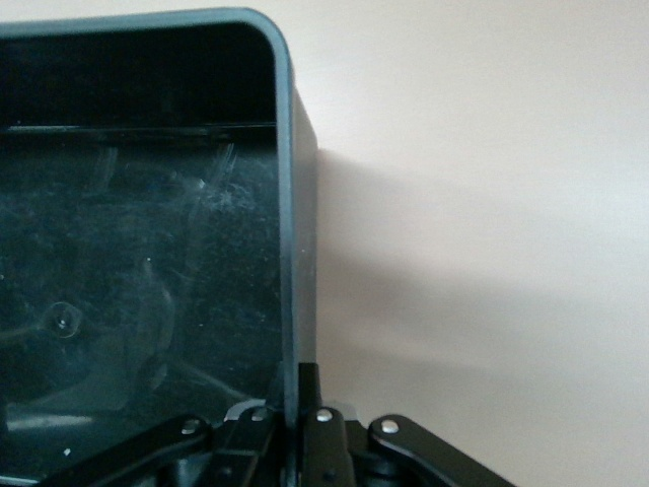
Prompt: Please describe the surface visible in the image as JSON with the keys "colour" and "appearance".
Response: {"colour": "pale beige", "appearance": "smooth and plain"}

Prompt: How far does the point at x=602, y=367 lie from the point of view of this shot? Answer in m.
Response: 0.249m.

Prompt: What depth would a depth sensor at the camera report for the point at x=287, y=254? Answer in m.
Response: 0.111m.

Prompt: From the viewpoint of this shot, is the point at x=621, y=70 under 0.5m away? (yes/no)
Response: Yes.

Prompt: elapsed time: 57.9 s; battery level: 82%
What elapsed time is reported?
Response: 57.9 s

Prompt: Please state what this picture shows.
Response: The picture shows a black gripper at the edge of a dark, open container with a rounded corner, set against a plain, pale surface.

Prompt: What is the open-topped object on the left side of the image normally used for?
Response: It is normally used for holding or storing items.

